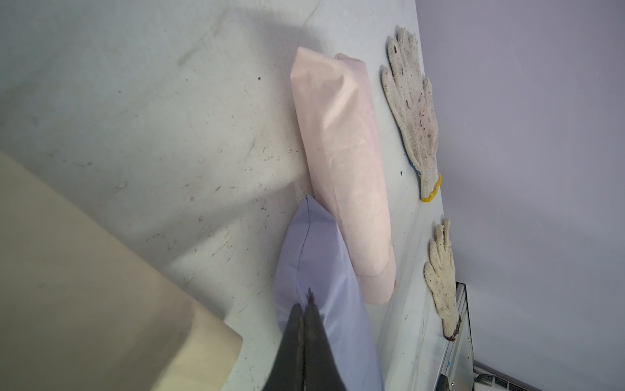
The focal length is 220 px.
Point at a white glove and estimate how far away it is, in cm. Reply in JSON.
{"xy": [407, 87], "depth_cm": 28.9}
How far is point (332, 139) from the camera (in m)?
0.132
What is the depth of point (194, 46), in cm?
11.3
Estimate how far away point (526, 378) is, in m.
0.559
